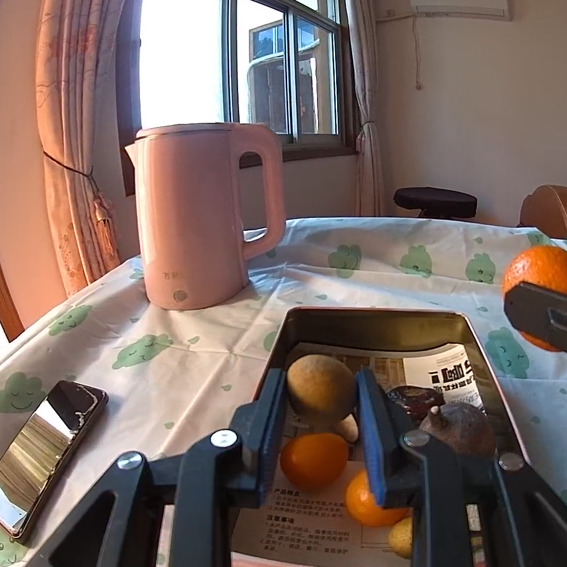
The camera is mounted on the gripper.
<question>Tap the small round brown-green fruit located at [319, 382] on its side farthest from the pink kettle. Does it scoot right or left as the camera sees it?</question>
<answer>left</answer>
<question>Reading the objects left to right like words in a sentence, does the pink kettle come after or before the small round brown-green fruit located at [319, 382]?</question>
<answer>before</answer>
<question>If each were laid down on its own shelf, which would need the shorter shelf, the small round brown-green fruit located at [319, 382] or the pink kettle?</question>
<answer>the small round brown-green fruit</answer>
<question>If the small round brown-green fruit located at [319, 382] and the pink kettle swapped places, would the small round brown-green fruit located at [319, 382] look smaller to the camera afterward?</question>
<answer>yes</answer>
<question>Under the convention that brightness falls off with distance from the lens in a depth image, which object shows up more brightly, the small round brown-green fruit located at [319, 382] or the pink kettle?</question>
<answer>the small round brown-green fruit</answer>
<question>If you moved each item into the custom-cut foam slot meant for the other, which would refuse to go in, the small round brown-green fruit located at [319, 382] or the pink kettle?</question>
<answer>the pink kettle</answer>
